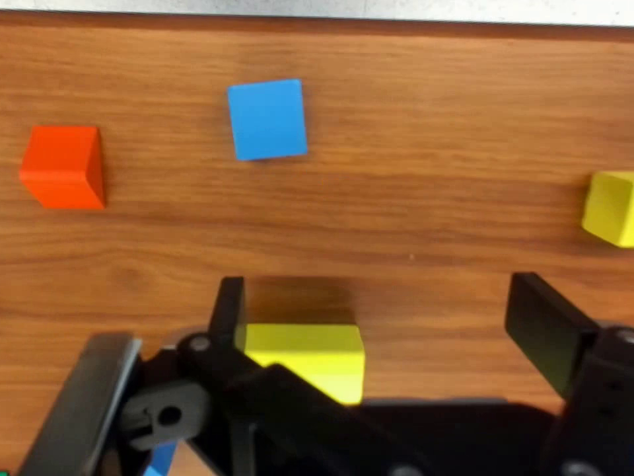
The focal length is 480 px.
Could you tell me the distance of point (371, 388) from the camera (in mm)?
263

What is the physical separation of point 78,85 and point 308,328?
154 millimetres

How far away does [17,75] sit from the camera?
0.207 meters

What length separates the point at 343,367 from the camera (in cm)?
21.4

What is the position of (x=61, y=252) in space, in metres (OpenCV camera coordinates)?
(-0.125, 0.007, 0.233)

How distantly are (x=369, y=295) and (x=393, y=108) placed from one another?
9.1 cm

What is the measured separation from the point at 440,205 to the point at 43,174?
0.176 metres

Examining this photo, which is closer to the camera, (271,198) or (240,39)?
(240,39)

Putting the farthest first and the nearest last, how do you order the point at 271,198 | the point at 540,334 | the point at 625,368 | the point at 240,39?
the point at 271,198 → the point at 240,39 → the point at 540,334 → the point at 625,368

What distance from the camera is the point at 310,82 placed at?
21.1 cm

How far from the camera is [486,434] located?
9.0 centimetres

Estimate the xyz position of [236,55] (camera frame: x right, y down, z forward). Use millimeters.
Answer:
(-34, -78, 207)

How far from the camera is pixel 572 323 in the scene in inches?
5.14

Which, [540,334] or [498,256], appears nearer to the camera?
[540,334]

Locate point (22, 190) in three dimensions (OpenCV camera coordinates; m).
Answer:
(-0.138, -0.022, 0.222)

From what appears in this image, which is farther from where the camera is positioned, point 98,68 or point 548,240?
point 548,240

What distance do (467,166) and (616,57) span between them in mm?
74

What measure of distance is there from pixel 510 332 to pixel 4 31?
0.233m

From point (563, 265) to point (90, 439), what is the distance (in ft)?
0.743

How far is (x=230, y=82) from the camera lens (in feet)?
0.690

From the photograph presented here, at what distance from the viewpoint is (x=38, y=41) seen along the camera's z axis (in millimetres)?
203

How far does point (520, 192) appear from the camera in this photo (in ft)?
0.752

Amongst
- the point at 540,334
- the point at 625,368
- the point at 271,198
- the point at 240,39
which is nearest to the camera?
the point at 625,368
